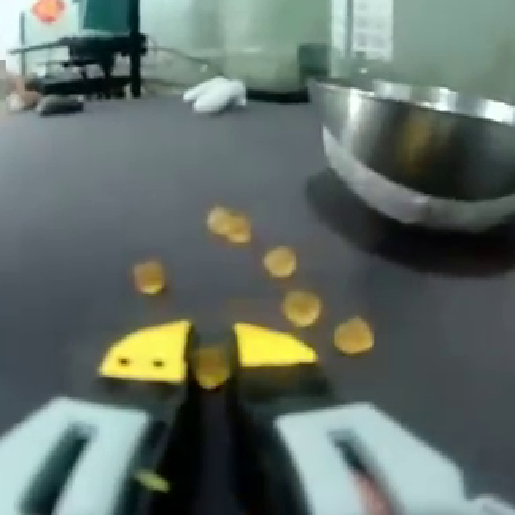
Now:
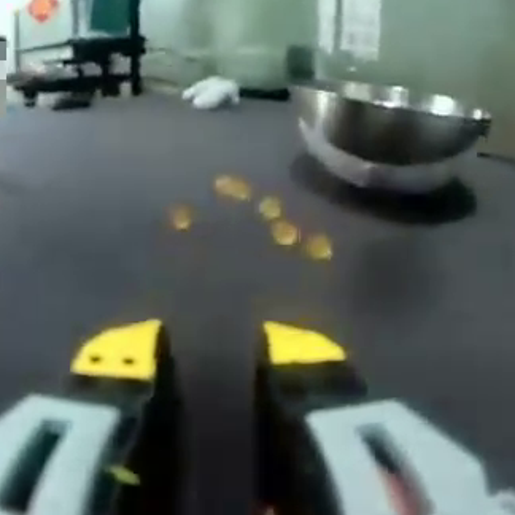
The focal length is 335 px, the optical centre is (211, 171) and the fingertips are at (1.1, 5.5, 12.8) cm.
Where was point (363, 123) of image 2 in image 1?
[404, 129]
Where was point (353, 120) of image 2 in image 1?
[392, 124]
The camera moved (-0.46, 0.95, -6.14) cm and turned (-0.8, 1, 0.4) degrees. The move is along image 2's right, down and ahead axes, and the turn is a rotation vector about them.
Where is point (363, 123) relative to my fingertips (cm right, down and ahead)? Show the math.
In image 1: (404, 129)
Lens distortion: too large to triangulate
Depth ≈ 21.9 cm
Right of the camera ≈ 10.8 cm
Down from the camera ≈ -3.5 cm
Offset = (right, down, depth) - fingertips = (10.8, -3.5, 21.9) - (1.1, 5.5, 12.8) = (9.7, -9.0, 9.1) cm
Between the fingers? no
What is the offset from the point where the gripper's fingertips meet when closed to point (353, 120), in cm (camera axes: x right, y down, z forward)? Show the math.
In image 1: (392, 124)
Lens distortion: too large to triangulate
Depth ≈ 22.4 cm
Right of the camera ≈ 10.2 cm
Down from the camera ≈ -3.7 cm
Offset = (right, down, depth) - fingertips = (10.2, -3.7, 22.4) - (1.1, 5.5, 12.8) = (9.1, -9.2, 9.6) cm
Between the fingers? no
